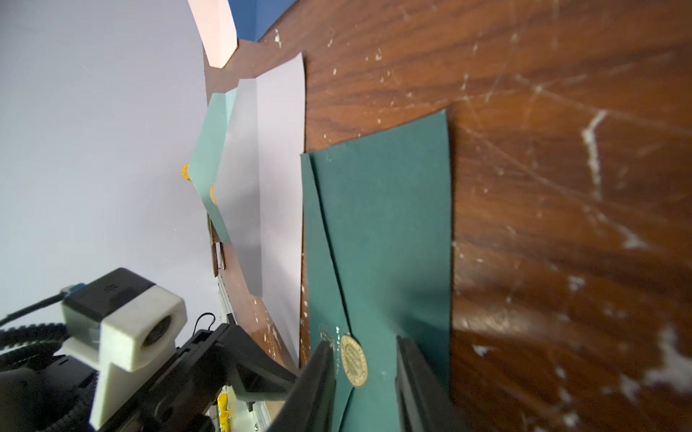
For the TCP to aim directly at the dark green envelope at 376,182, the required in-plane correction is 0.9 cm right and 5.1 cm up.
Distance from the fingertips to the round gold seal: 4.6 cm.
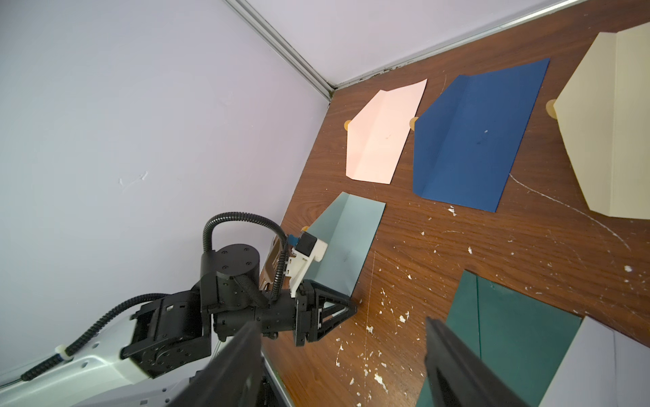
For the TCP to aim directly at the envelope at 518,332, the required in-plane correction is 20.4 cm right and 14.6 cm down.
